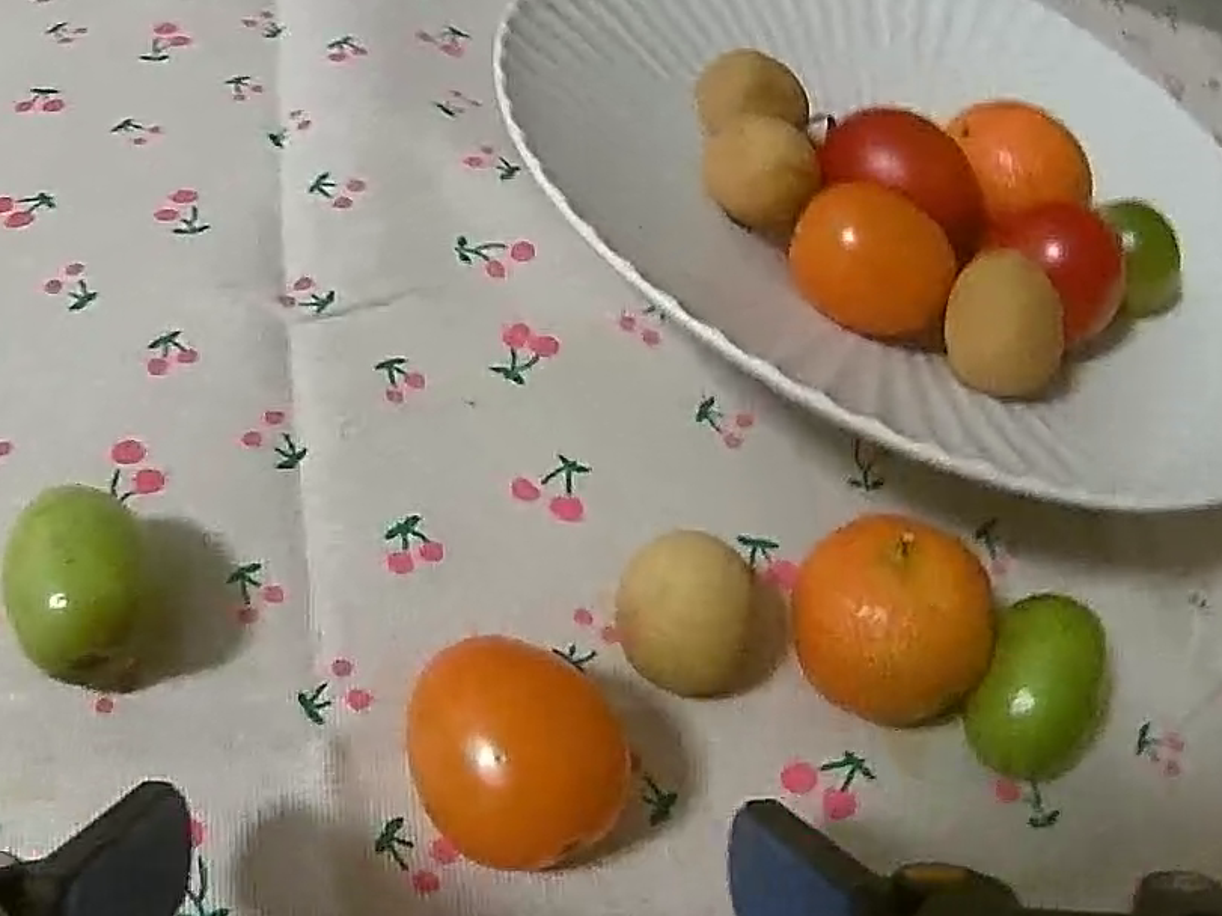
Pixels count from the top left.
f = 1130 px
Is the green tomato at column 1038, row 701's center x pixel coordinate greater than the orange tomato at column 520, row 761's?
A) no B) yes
B

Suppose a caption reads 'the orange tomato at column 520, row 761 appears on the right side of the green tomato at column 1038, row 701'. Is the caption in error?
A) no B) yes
B

